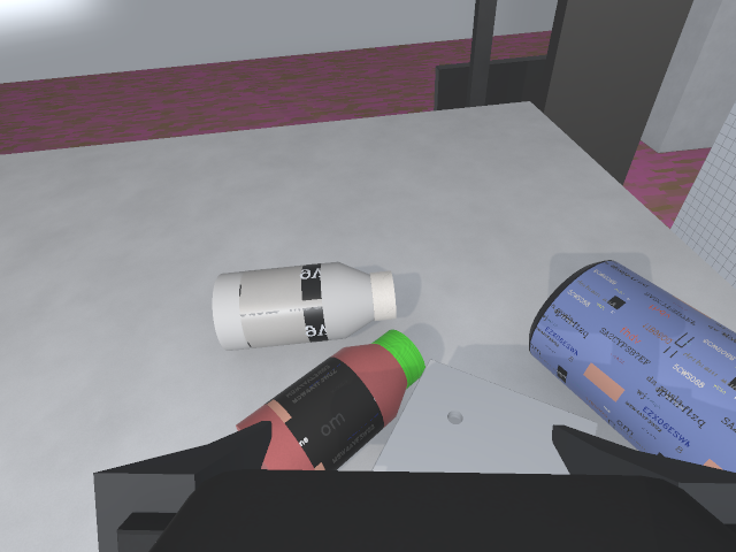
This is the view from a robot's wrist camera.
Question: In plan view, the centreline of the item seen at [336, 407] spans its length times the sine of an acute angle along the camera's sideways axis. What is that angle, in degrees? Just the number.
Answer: 51

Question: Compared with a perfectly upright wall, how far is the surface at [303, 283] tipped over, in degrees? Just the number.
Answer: 75

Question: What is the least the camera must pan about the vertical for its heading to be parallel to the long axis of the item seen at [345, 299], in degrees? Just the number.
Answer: 88

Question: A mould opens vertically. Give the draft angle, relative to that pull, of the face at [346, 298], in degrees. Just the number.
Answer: 40

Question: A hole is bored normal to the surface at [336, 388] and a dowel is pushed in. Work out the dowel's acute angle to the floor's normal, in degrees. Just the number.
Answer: 10

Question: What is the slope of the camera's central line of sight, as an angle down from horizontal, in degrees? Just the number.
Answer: 42

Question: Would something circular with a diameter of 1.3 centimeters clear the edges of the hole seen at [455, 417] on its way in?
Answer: no

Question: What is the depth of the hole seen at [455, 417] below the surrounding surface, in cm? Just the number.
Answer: 0.5

